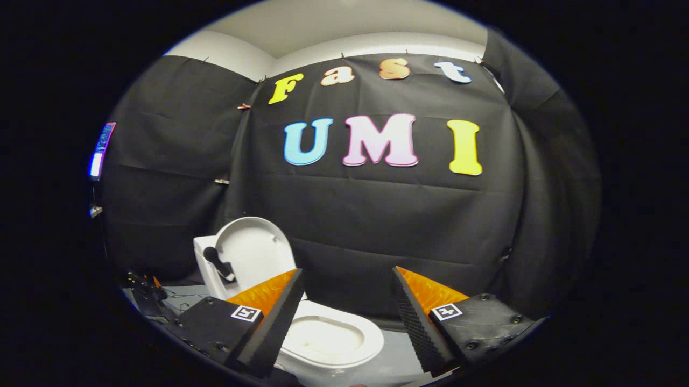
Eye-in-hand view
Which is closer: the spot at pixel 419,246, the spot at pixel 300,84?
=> the spot at pixel 419,246
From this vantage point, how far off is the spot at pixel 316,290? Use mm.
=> roughly 823 mm
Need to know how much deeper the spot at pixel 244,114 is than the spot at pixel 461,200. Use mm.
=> roughly 617 mm
